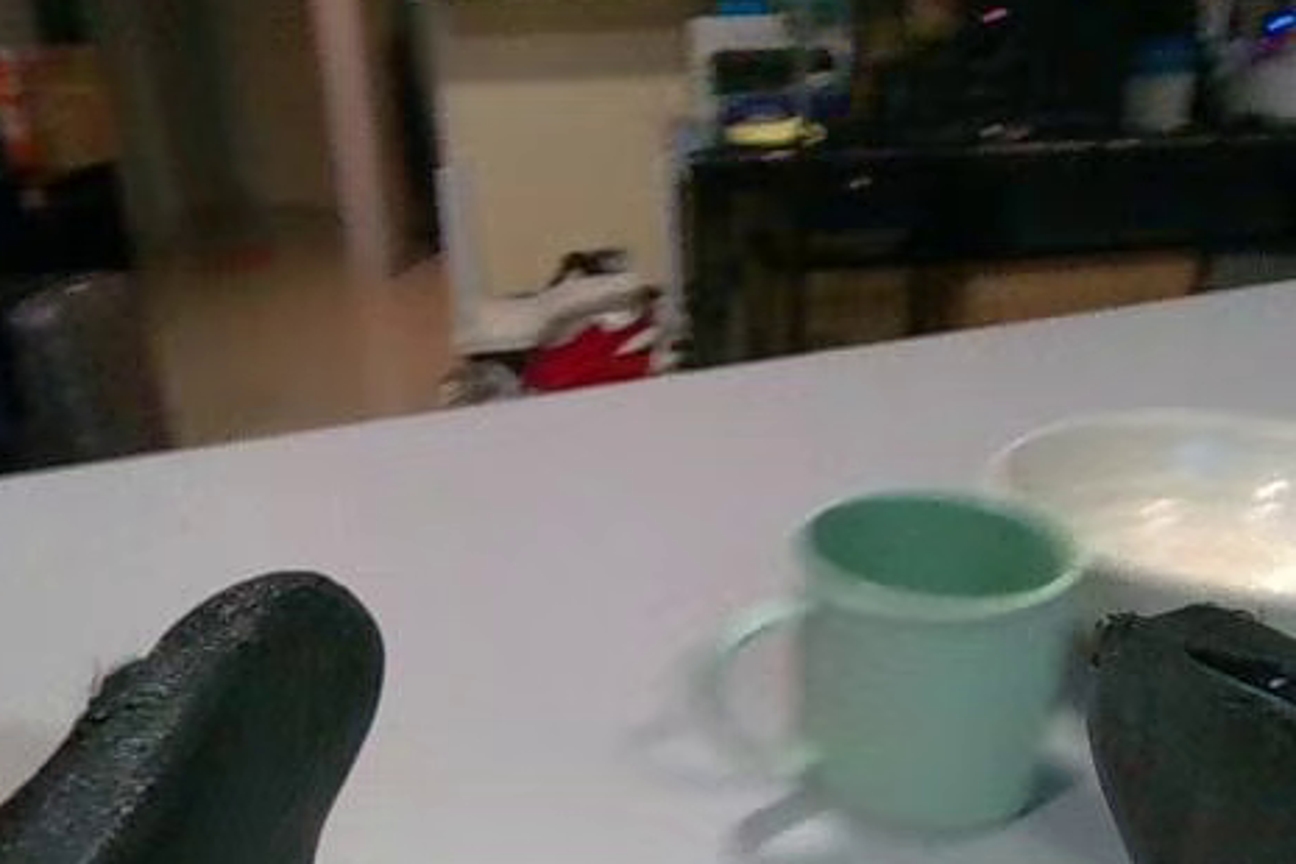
Question: What gripper opening do I need for the mug at (929, 656)?
Answer: 3.7 inches

